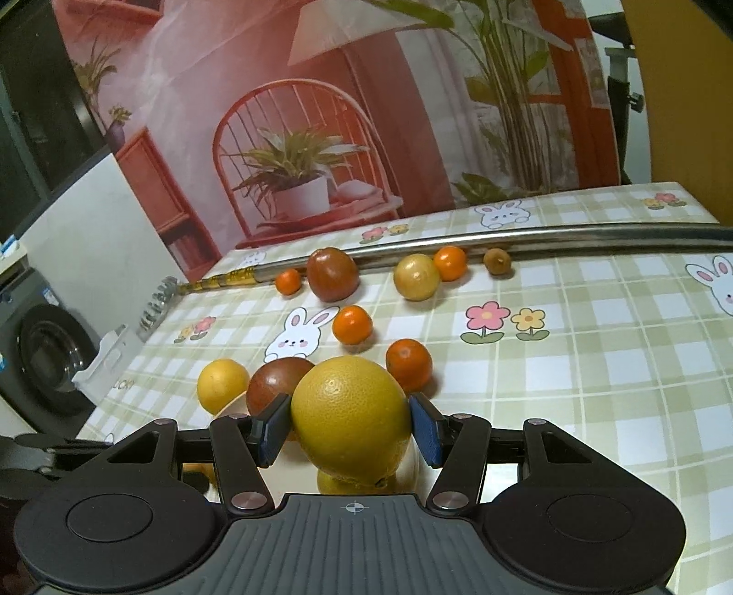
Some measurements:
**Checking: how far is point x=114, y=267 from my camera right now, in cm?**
approx. 119.3 cm

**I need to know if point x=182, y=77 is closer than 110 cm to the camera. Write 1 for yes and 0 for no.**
1

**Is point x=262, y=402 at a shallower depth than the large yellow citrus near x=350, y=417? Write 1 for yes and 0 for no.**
0

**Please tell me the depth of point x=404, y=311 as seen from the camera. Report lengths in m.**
approx. 0.344 m

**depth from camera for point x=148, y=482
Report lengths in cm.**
approx. 5.2 cm

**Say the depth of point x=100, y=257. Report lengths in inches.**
approx. 45.3 in

